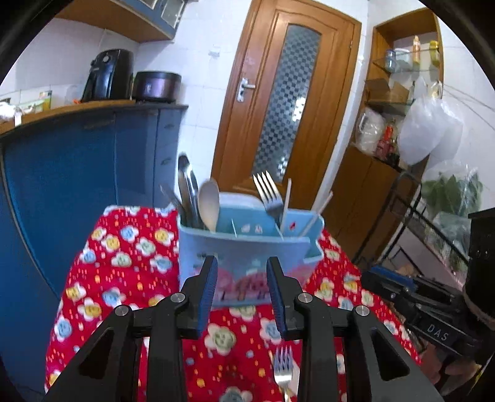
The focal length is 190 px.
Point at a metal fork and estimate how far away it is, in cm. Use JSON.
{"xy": [272, 200], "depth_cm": 25.2}
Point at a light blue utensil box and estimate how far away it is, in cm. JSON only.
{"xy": [241, 240], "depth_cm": 18.8}
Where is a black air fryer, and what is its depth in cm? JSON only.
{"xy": [110, 73], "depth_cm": 52.1}
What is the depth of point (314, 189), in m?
1.48
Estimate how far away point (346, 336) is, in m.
0.06
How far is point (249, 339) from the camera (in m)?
0.21
